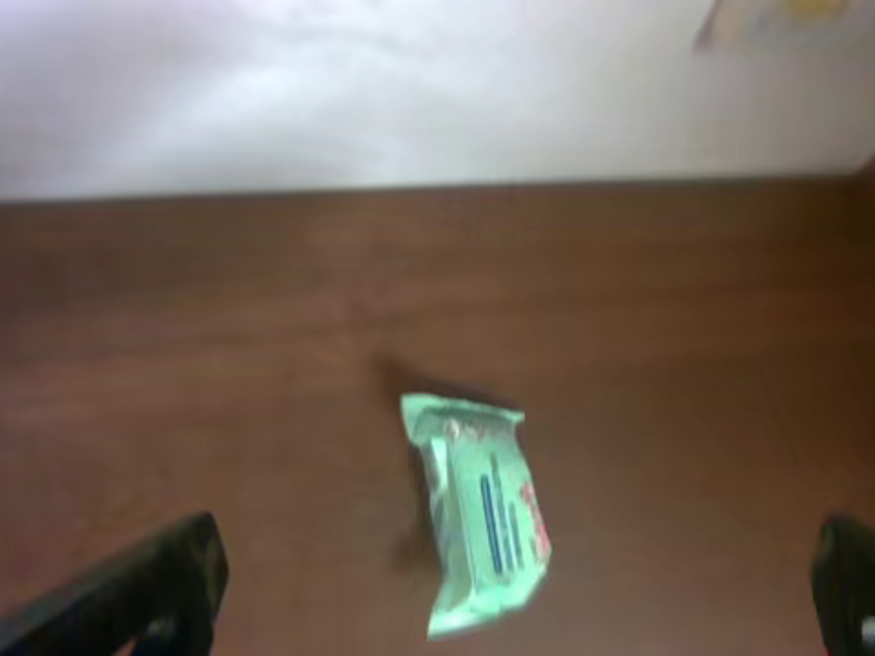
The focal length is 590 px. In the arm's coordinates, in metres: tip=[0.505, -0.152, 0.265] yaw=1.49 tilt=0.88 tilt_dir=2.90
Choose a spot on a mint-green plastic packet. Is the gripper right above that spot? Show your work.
Mint-green plastic packet: at (494, 549)
Spot straight below the gripper: (434, 582)
Gap right in the picture ~ 0.029 m
Gap up in the picture ~ 0.015 m
Picture right, in the arm's axes = (cos(yaw), sin(yaw)) = (cos(1.49), sin(1.49)) = (0.081, 0.997)
Picture up, in the arm's axes = (-sin(yaw), cos(yaw)) = (-0.997, 0.081)
Move = gap right * picture right + gap up * picture up = 0.029 * (0.081, 0.997) + 0.015 * (-0.997, 0.081) = (-0.013, 0.030) m
Target = tip + move = (0.505, -0.152) + (-0.013, 0.030) = (0.492, -0.122) m
Length of the move = sqrt((-0.013)**2 + 0.030**2) = 0.033 m
Lined up (within 0.02 m)? 0.033 >= 0.02, so no
